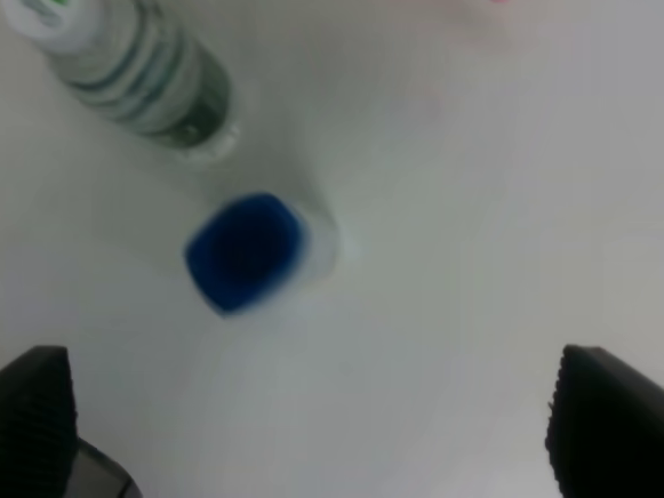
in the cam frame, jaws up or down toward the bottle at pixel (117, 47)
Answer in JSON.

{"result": "up"}

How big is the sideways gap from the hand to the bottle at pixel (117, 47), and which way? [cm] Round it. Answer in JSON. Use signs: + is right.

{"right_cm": -7}

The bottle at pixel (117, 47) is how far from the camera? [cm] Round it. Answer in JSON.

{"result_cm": 27}

